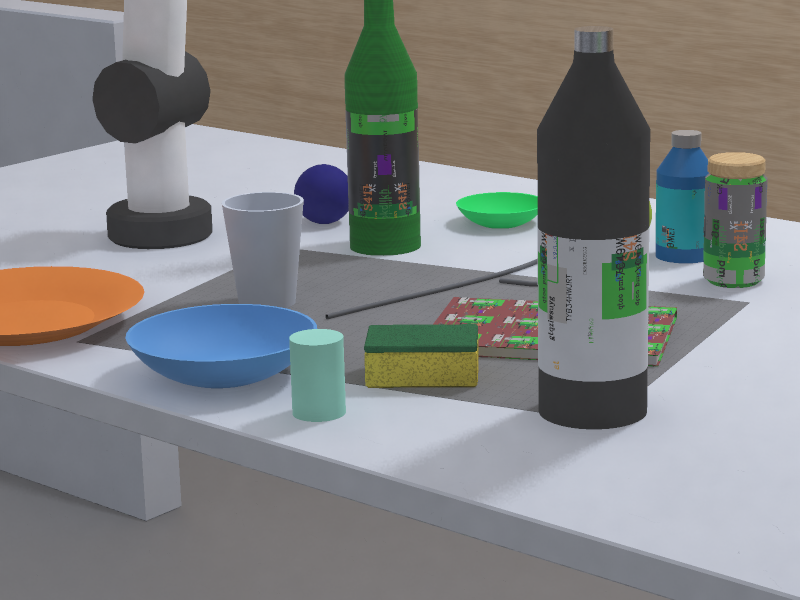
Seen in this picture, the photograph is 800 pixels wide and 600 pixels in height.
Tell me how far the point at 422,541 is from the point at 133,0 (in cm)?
166.1

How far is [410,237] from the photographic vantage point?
210.2cm

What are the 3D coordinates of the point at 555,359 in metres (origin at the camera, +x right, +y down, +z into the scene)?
(0.123, 0.047, 1.577)

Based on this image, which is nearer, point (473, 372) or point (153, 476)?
point (473, 372)

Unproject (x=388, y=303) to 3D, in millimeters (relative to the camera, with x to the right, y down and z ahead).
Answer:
(-11, 3, 1920)

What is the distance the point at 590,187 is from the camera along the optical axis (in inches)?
59.96

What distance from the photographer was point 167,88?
2105 mm

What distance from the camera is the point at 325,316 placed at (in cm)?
188.2

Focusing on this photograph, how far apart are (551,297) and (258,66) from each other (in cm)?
401.3

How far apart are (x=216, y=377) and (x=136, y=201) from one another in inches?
21.37

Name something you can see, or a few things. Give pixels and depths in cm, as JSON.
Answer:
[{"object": "cylinder", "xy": [317, 375], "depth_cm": 160.1}, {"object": "jar", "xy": [735, 220], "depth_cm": 192.4}]

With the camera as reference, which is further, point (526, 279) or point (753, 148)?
point (753, 148)

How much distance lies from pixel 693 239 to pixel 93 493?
6.444 ft

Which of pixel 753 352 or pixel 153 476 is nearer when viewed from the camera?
pixel 753 352

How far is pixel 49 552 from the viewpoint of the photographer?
353.5 cm

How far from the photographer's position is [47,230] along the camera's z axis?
2.23 metres

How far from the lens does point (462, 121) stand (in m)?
5.04

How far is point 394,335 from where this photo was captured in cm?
170.3
